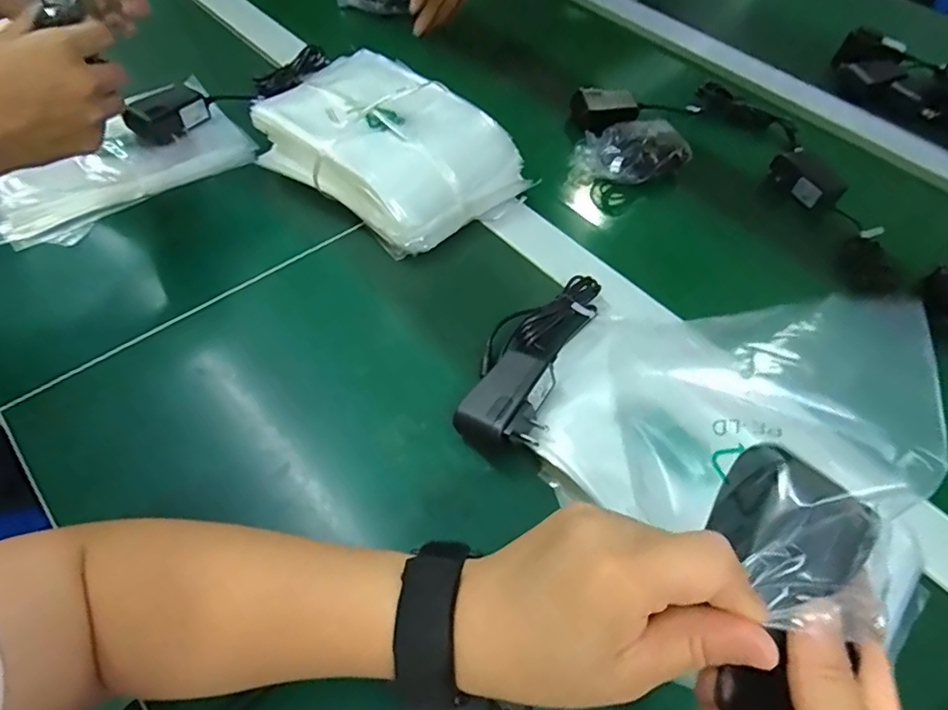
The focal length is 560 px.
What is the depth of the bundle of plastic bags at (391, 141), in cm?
53.3
